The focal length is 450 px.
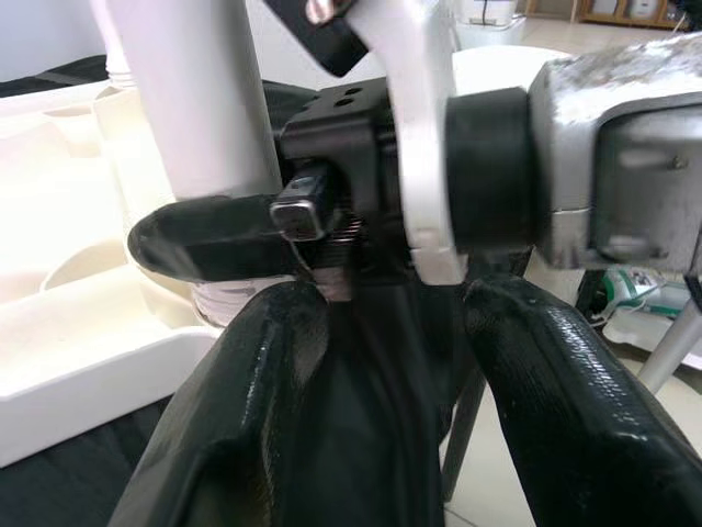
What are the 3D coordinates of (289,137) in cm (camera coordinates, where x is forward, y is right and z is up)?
(11.5, -1.7, 3.1)

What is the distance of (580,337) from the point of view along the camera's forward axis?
0.07 m

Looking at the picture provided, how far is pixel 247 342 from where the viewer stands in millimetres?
69

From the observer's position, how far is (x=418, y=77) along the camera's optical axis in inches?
3.60

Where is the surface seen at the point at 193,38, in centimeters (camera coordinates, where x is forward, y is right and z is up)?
(11.3, -4.2, 5.6)

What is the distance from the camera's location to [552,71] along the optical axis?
94 mm

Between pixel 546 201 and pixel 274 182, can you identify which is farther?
pixel 274 182

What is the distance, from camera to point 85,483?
0.424 feet

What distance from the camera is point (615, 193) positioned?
3.51 inches

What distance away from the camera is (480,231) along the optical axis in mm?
107

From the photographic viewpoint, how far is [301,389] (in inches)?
3.20

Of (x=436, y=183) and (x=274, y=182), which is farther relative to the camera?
(x=274, y=182)

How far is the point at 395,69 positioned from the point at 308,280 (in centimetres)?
6.0

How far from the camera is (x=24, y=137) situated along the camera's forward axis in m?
0.28

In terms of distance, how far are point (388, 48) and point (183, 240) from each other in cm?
7.7

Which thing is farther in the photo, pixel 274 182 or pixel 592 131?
pixel 274 182

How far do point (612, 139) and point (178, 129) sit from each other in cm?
10.8

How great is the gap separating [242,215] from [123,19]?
5.7 centimetres

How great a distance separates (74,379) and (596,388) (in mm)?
137

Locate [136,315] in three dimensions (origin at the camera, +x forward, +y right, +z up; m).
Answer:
(0.162, -0.080, -0.021)

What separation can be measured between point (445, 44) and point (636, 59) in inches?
1.55
